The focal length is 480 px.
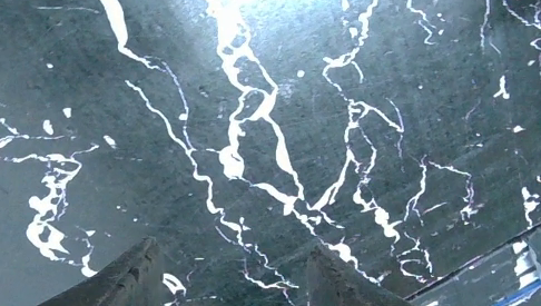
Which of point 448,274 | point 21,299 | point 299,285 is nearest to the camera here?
point 21,299

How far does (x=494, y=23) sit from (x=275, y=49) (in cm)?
11.9

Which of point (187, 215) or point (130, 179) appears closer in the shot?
point (130, 179)

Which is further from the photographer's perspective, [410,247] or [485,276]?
[485,276]

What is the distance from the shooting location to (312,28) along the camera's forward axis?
232mm

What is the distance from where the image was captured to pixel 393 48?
0.820ft

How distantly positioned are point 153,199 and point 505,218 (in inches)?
9.74

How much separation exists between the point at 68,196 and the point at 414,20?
0.634 feet

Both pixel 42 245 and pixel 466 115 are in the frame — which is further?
pixel 466 115

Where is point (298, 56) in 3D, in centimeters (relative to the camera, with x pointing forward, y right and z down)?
(23.7, 1.3, -4.6)

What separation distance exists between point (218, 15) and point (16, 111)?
100mm

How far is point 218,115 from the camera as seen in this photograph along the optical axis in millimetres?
239

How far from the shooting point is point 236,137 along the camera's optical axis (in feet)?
0.815

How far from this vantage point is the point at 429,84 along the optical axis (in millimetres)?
267

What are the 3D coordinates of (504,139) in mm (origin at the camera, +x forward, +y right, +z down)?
(305, 144, -8)

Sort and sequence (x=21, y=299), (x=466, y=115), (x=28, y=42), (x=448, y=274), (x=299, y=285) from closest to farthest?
(x=28, y=42)
(x=21, y=299)
(x=466, y=115)
(x=299, y=285)
(x=448, y=274)

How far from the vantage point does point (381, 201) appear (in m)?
0.301

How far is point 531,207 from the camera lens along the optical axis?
347 millimetres

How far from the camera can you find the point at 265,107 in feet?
0.804

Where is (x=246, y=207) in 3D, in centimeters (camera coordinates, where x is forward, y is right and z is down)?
(27.3, -1.4, 3.1)

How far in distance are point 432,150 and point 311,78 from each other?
97 millimetres

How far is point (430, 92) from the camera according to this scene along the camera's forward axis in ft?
0.888
